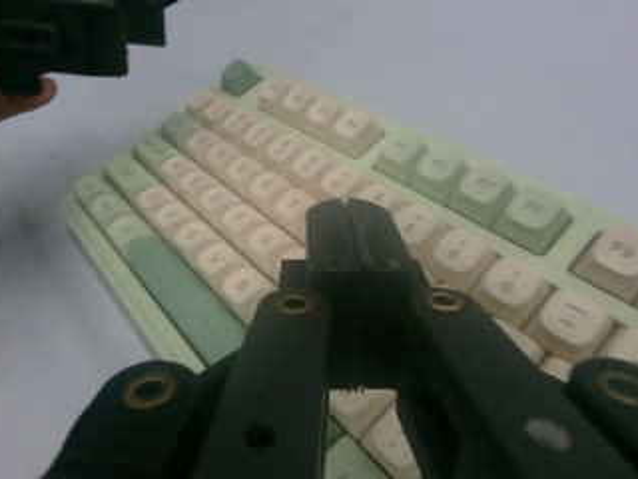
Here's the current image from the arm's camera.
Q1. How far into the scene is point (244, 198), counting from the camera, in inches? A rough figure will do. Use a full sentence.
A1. The estimated depth of point (244, 198) from the camera is 8 inches.

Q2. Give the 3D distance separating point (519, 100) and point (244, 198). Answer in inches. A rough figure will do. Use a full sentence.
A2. distance from point (519, 100) to point (244, 198) is roughly 6 inches

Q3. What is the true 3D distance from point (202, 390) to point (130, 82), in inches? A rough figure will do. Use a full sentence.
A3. Measured point to point, point (202, 390) and point (130, 82) are 14 inches apart.

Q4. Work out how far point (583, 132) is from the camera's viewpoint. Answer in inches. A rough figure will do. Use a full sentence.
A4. Looking through the camera, point (583, 132) is about 8 inches away.

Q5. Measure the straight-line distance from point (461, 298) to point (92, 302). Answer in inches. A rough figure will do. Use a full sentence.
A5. The direct distance between point (461, 298) and point (92, 302) works out to 8 inches.

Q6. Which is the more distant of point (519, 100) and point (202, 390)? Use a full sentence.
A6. Of point (519, 100) and point (202, 390), the one farther from the camera is point (519, 100).

